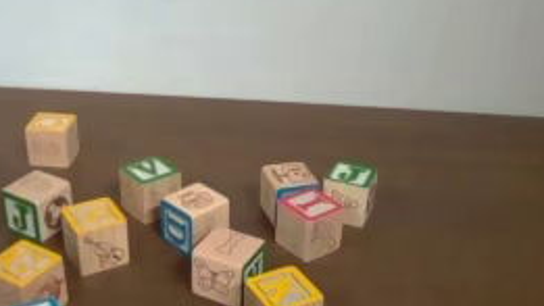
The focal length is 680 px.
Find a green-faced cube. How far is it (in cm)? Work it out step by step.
Location: (353, 180)
Opposite edges: (345, 223), (352, 163)
Apparent size = √((352 − 345)² + (223 − 163)²) = 60 px
Physical size ≈ 4.0 cm
Distance = focal length × physical size / apparent size = 680 × 4.0 / 60 = 45.3 cm
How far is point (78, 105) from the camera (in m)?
0.60
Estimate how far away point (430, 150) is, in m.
0.55
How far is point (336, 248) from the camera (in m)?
0.42
